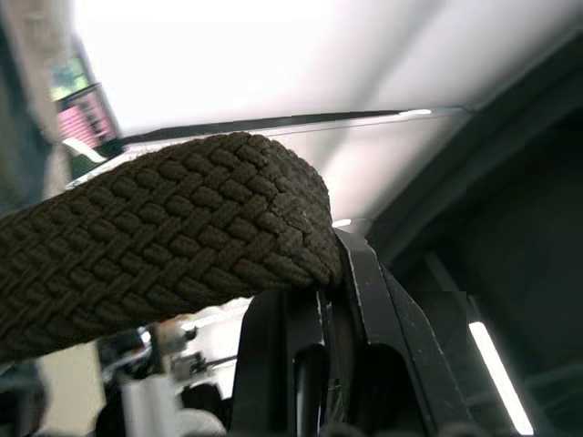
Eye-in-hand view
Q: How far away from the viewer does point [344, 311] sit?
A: ~0.069 m.
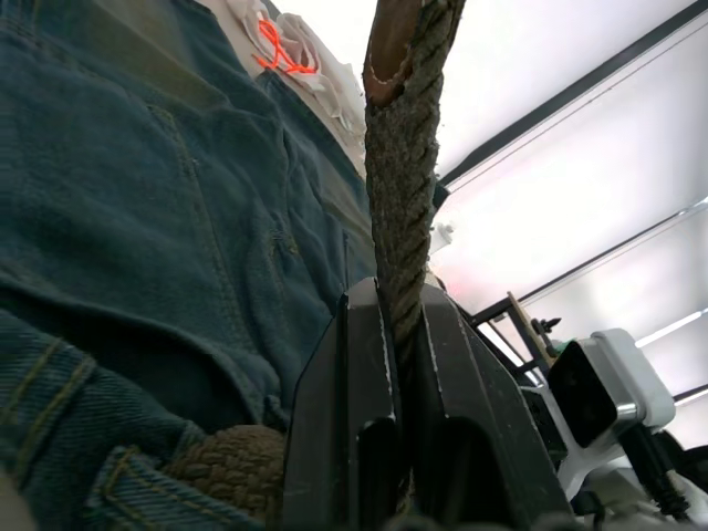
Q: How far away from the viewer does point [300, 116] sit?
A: ~0.514 m.
